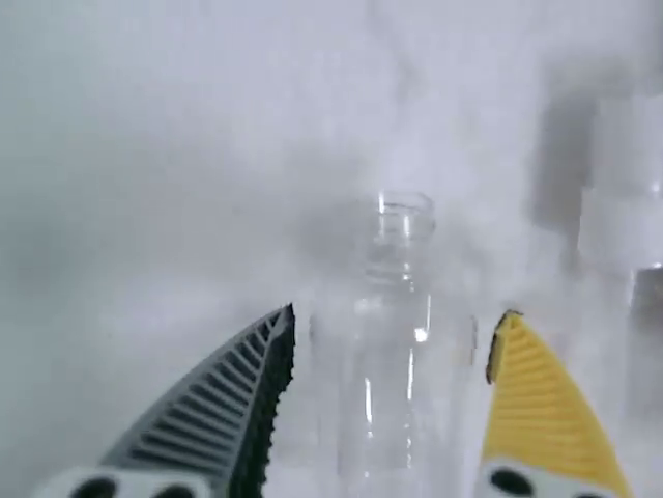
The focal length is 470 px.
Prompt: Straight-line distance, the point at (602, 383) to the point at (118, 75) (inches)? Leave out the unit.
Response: 6.4

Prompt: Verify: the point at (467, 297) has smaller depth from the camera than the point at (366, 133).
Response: no

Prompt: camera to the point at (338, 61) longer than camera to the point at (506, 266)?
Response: no

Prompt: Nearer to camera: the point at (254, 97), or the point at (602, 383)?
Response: point at (254, 97)

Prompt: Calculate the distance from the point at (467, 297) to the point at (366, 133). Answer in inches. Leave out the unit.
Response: 2.2

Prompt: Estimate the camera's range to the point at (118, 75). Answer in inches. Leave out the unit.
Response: 4.2

